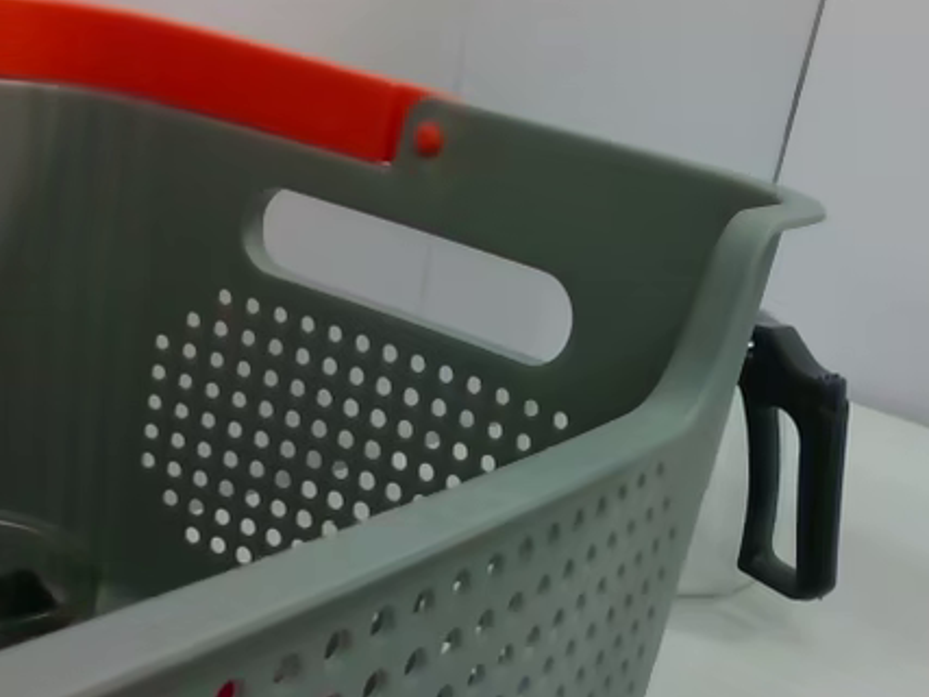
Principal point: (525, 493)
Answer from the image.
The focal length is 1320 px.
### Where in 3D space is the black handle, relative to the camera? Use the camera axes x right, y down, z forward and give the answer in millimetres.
100, -42, 510

